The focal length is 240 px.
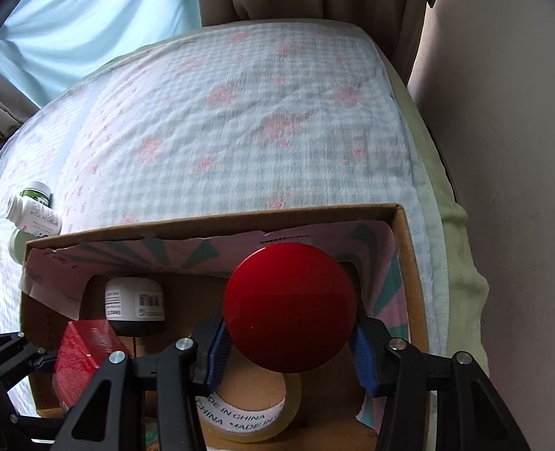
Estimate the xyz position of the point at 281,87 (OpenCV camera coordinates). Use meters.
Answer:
(0.004, -0.186, 0.282)

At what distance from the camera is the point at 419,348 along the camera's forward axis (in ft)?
0.268

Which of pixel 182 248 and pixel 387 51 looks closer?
pixel 182 248

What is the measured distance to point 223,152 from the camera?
0.250 metres

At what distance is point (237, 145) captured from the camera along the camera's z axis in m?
0.252

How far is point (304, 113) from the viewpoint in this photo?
260mm

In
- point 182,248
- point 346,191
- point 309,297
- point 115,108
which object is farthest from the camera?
point 115,108

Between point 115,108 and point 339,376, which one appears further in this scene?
point 115,108

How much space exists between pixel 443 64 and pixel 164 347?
0.686m

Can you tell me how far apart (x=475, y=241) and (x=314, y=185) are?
354 millimetres

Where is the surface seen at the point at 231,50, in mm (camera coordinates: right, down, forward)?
(-87, -318, 338)

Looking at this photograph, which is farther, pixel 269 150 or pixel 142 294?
pixel 269 150

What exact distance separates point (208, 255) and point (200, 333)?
65mm

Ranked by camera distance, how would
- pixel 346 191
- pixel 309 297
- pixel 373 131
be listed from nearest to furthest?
pixel 309 297 → pixel 346 191 → pixel 373 131

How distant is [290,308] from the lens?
0.081 metres

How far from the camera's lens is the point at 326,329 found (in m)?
0.081

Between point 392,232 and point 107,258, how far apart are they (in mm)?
201

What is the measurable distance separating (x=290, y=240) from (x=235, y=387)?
0.464ft

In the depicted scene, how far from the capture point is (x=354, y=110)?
0.255 metres

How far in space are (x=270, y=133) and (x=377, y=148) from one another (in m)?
0.118

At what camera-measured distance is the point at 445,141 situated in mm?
406

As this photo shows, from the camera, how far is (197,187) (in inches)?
9.38

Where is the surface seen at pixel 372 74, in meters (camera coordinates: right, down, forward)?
(0.138, -0.230, 0.282)
